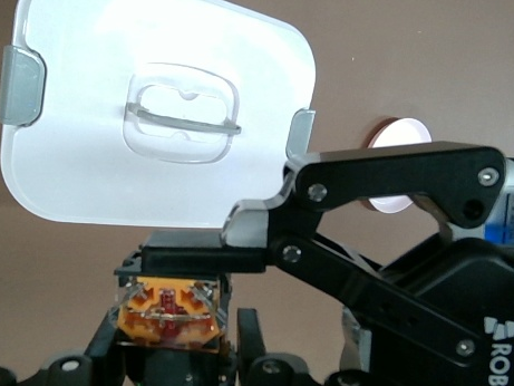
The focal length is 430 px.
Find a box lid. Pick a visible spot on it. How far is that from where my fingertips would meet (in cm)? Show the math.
Where the fingertips would meet: at (181, 346), depth ≈ 16.4 cm
Box lid: at (106, 78), depth ≈ 39.3 cm
Ahead = object depth - fingertip depth = 39.3 - 16.4 = 22.9 cm
Right of the fingertips ≈ -8.3 cm
Down from the fingertips ≈ -15.8 cm
Distance = √(ahead² + right² + down²) = √(22.9² + (-8.3)² + (-15.8)²) = 29.0 cm
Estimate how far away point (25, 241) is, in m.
0.546
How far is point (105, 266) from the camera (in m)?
0.604
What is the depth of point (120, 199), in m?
0.431
